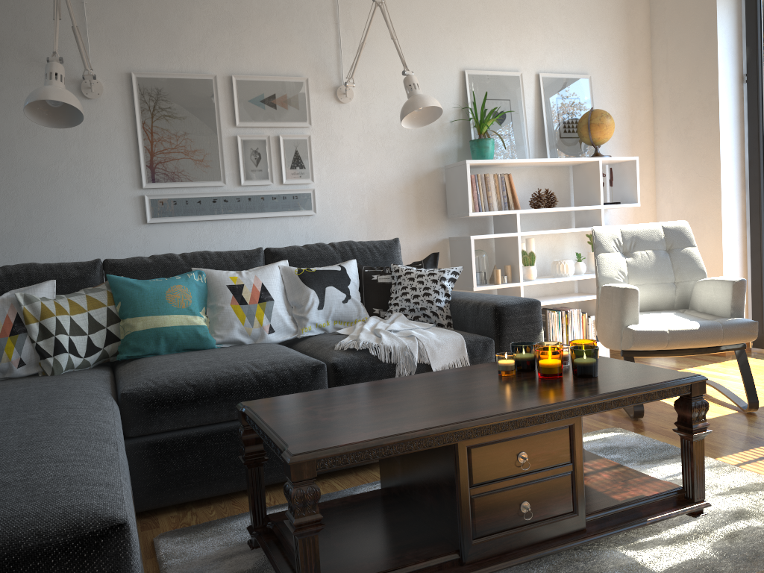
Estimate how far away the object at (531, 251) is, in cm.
389.1
